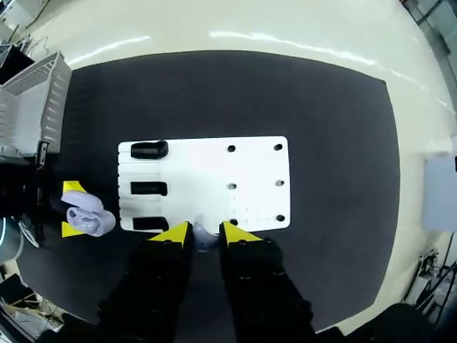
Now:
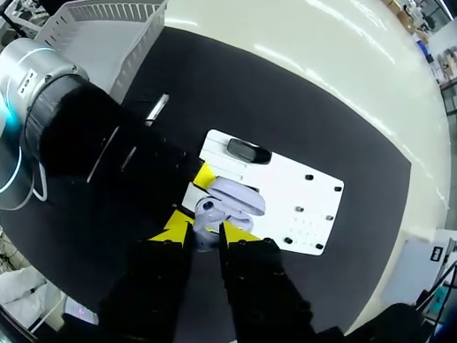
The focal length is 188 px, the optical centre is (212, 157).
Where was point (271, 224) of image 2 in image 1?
[207, 212]
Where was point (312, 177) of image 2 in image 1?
[234, 147]
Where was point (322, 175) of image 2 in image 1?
[248, 140]
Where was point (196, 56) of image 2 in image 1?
[98, 84]
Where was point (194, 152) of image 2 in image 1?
[112, 168]
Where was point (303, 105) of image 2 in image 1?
[205, 78]
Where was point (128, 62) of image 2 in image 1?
[47, 118]
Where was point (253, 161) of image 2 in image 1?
[157, 156]
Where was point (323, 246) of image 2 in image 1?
[286, 215]
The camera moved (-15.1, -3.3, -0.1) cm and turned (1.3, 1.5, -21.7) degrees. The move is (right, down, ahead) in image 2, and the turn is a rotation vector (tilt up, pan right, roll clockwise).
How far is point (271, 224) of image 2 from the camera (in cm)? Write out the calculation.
Match in image 1: (207, 212)
Lens distortion: too large to triangulate
Depth by eye ≈ 29.5 cm
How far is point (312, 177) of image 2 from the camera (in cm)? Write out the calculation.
Match in image 1: (234, 147)
Lens distortion: too large to triangulate
Depth by eye ≈ 30.3 cm
